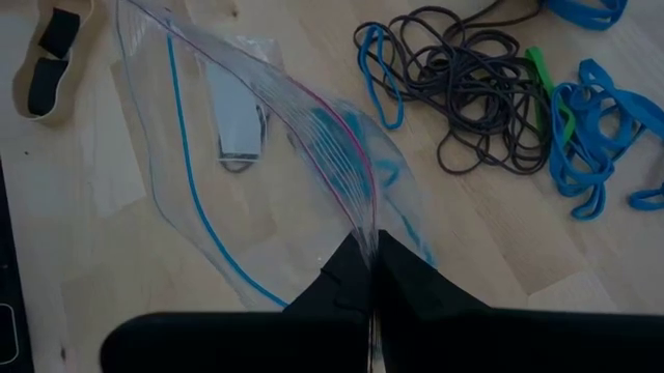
(1) Determine whether point [71, 199] is located at a distance greater than 0.2 m from the camera.
Solution: Yes.
(2) What is the true 3D distance from point [21, 264] to point [543, 73]?
Solution: I get 0.421 m.
(3) For this image, determine the depth of point [543, 73].
Solution: Depth: 0.236 m.
(4) Tell me which of point [21, 264] and point [553, 204] is more distant from the lens.
Solution: Point [21, 264], I'd say.
(5) How far away from the viewer does point [60, 333] sit?
Solution: Depth: 0.246 m.
(6) distance camera point [9, 115]
Solution: Maybe 0.304 m.
(7) Is point [38, 90] more distant from the camera than 0.1 m?
Solution: Yes.
